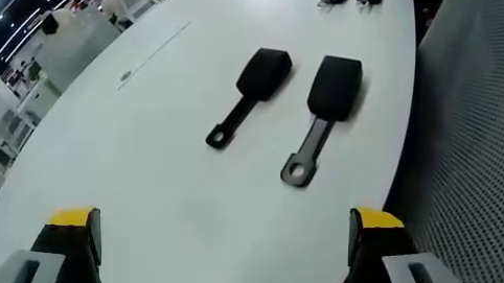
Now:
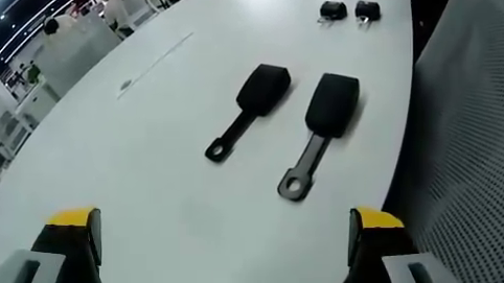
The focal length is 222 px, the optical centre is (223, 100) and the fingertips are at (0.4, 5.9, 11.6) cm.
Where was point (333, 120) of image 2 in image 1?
[337, 104]
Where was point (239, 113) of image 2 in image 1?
[240, 98]
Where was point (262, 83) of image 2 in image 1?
[263, 67]
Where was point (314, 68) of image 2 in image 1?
[315, 52]
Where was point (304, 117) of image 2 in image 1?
[306, 101]
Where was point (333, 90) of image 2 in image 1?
[335, 72]
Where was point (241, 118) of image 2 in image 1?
[241, 104]
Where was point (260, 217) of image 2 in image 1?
[262, 207]
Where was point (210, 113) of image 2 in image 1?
[210, 100]
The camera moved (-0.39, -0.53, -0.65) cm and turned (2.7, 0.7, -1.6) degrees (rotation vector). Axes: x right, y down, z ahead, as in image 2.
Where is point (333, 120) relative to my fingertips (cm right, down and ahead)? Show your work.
Same point in image 1: (337, 104)
Lens distortion: too large to triangulate
Estimated depth: about 21.3 cm
Right of the camera: about 11.6 cm
Down from the camera: about 2.1 cm
Offset = (right, down, depth) - fingertips = (11.6, 2.1, 21.3) - (0.4, 5.9, 11.6) = (11.2, -3.8, 9.7) cm
Between the fingers? no
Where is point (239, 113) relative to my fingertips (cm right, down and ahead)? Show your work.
Same point in image 1: (240, 98)
Lens distortion: small
With the camera's turn undone = (240, 98) rotated by (-2.7, -0.7, 1.6) degrees = (237, 109)
Disparity in y = 109 - 113 = -4 px, too small to triangulate
Estimated depth: about 30.0 cm
Right of the camera = (x - centre x) * depth / focal length = (239 - 223) * 30.0 / 222 = 2.2 cm
Down from the camera = (y - centre y) * depth / focal length = (113 - 100) * 30.0 / 222 = 1.8 cm
Offset = (right, down, depth) - fingertips = (2.2, 1.8, 30.0) - (0.4, 5.9, 11.6) = (1.8, -4.1, 18.4) cm
Between the fingers? no
